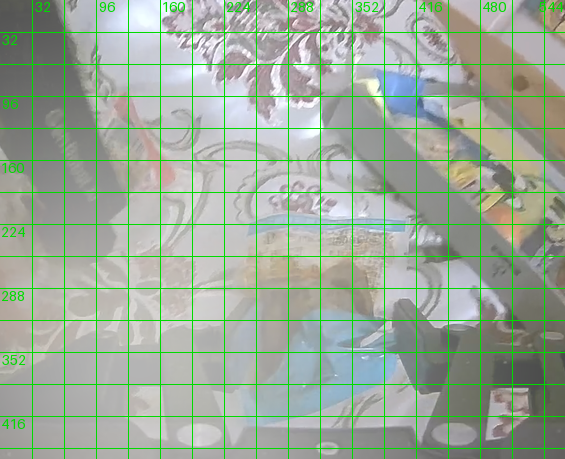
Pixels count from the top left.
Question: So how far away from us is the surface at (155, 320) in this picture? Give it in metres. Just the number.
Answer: 0.188

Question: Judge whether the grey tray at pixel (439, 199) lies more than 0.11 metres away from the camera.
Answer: Yep.

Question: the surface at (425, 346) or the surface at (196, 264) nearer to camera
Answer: surface at (425, 346)

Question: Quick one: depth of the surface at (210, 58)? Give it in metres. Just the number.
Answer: 0.297

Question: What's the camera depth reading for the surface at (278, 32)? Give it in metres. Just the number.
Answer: 0.325

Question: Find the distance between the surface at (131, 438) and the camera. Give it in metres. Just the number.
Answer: 0.055

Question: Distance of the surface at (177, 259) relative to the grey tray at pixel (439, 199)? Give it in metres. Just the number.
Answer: 0.165

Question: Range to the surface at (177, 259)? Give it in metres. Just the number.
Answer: 0.209

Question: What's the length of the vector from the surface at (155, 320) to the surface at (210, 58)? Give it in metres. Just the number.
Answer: 0.197

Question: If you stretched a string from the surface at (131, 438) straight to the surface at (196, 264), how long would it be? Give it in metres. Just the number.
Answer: 0.156

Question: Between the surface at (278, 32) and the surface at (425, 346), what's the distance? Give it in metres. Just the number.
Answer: 0.297

